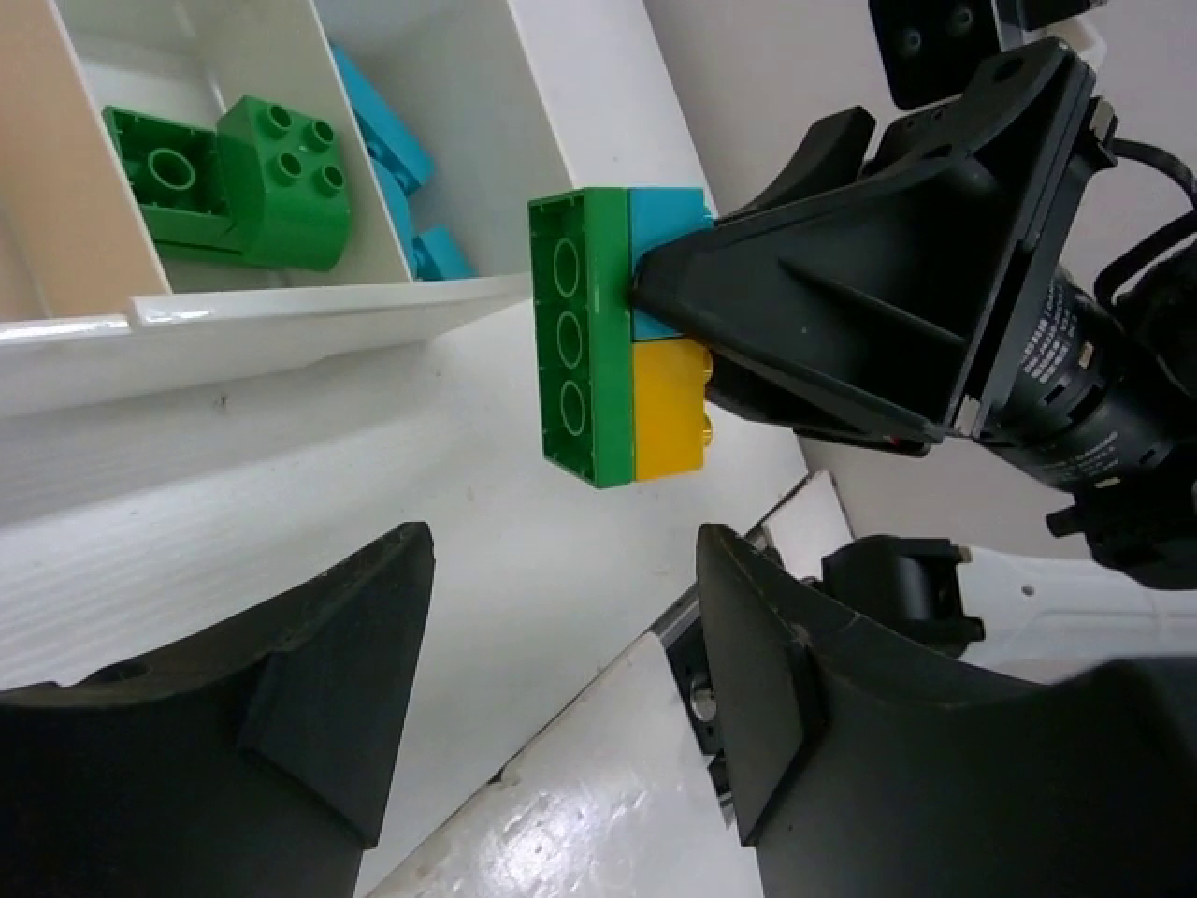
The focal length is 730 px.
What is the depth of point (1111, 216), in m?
0.582
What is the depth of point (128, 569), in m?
0.220
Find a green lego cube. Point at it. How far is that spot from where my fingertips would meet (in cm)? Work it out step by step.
Where the fingertips would meet: pixel (573, 539), depth ≈ 14.9 cm
Green lego cube: pixel (580, 229), depth ≈ 15.4 cm
Forward = object depth − fingertip depth = 15.4 − 14.9 = 0.5 cm
Right of the fingertips ≈ 0.1 cm
Down from the fingertips ≈ -6.5 cm
Straight-line distance = √(forward² + right² + down²) = √(0.5² + 0.1² + (-6.5)²) = 6.5 cm
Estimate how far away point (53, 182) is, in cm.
19.3
